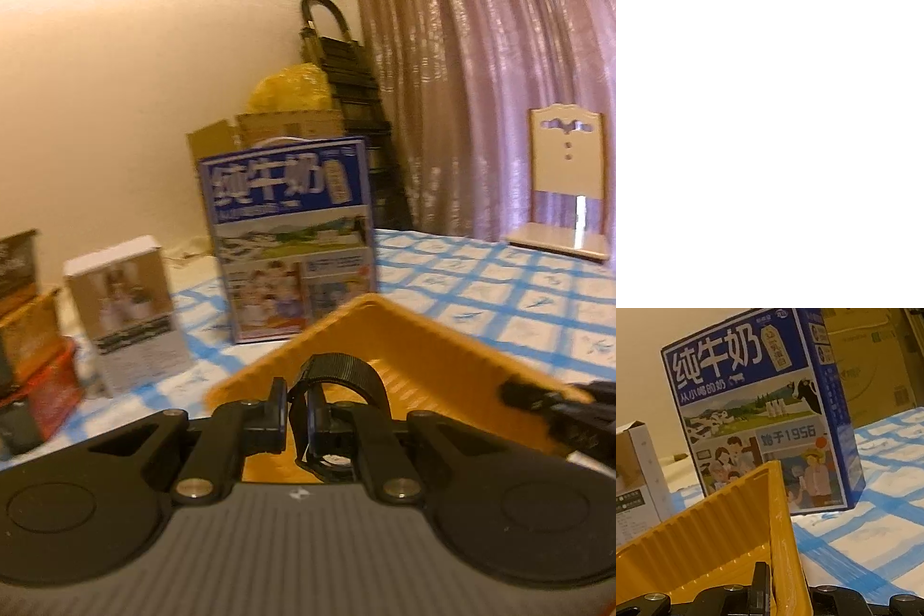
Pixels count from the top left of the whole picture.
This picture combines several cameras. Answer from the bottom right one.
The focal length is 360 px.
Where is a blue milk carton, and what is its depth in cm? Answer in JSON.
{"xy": [764, 408], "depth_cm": 45.6}
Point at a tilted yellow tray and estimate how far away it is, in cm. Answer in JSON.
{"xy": [692, 548], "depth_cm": 33.0}
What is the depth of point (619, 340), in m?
1.18
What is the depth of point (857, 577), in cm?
29.8
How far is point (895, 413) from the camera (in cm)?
99.2
